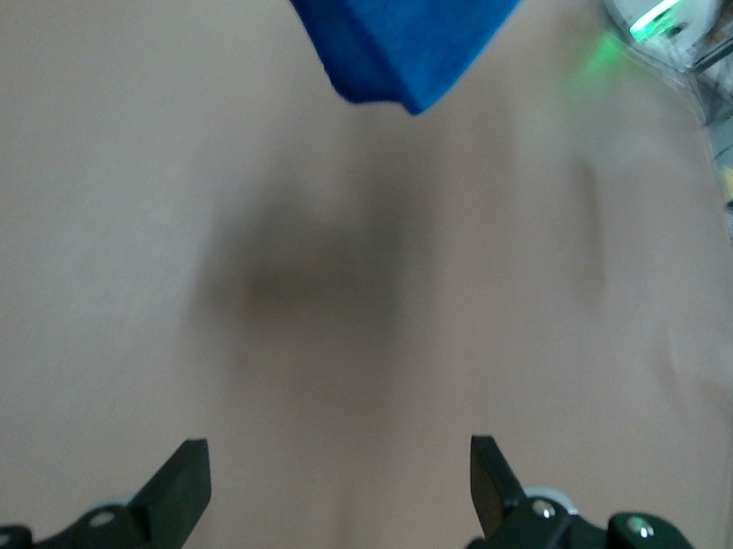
### Which is further off, the spot at 517,470 or the spot at 138,373?
spot at 517,470

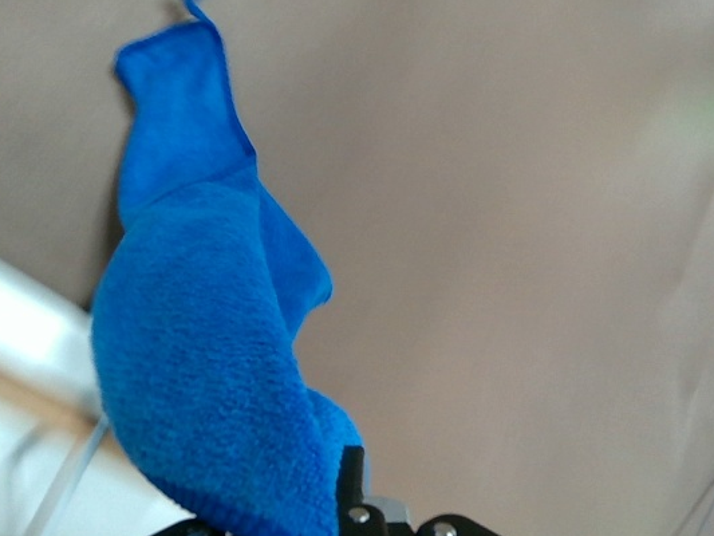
### Which is further off, the spot at 653,69 or the spot at 316,491?
spot at 653,69

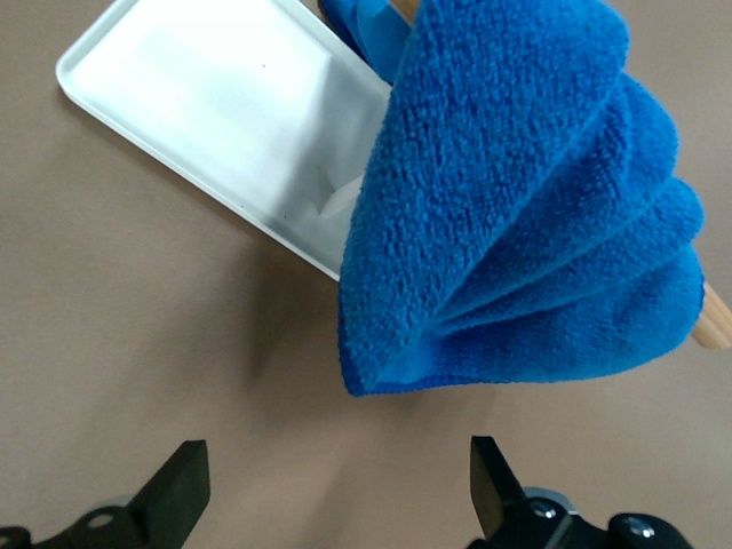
### Which is further off, the spot at 122,415 or the spot at 633,461?
spot at 633,461

